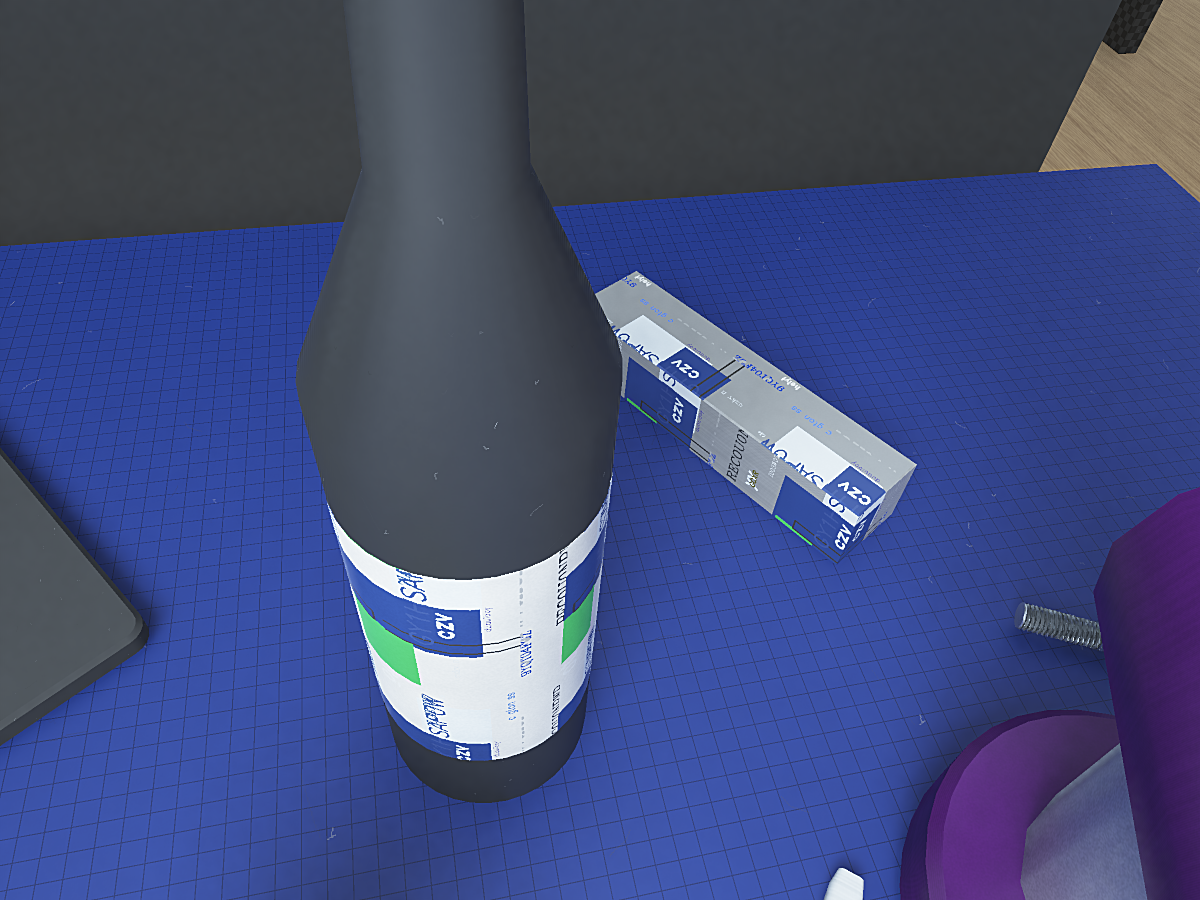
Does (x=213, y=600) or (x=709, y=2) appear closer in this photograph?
(x=213, y=600)

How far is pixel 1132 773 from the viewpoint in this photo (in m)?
0.220

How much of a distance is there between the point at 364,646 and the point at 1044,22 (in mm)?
683

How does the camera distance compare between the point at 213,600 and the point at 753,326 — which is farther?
the point at 753,326

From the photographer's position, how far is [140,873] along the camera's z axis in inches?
11.90

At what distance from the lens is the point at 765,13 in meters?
0.633

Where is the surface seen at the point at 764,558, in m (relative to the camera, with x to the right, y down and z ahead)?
(0.075, 0.049, 0.403)

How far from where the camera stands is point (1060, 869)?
262 millimetres

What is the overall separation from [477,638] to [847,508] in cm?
20.1

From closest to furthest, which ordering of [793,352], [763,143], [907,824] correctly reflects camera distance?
1. [907,824]
2. [793,352]
3. [763,143]

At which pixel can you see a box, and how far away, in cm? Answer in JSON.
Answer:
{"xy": [753, 420], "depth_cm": 40.7}

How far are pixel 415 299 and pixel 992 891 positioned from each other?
259mm

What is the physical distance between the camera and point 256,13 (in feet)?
1.844

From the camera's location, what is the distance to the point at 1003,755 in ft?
1.023

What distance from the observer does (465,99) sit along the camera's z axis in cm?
14.6

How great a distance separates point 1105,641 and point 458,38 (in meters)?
0.228

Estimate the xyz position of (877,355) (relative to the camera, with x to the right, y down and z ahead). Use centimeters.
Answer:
(15.6, -5.3, 49.9)

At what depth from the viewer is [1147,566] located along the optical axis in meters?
0.228
